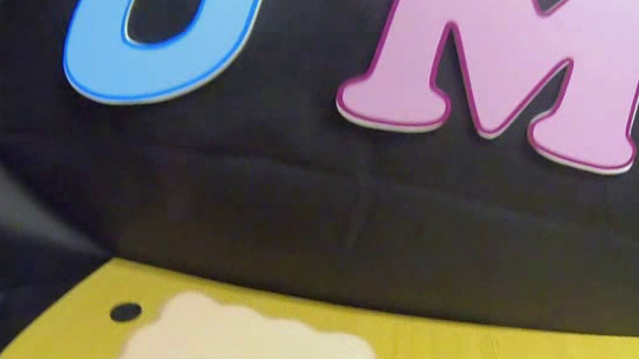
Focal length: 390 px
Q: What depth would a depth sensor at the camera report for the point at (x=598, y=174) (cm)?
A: approx. 38.5 centimetres
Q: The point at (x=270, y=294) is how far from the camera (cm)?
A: approx. 60.6 centimetres
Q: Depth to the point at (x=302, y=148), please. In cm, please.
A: approx. 45.0 centimetres
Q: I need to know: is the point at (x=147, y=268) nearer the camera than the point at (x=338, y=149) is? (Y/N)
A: N
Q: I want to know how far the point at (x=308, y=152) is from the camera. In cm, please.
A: approx. 45.0 centimetres
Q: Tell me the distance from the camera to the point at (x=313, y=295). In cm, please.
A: approx. 58.2 centimetres
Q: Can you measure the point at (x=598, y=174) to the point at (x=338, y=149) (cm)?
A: approx. 32.0 centimetres
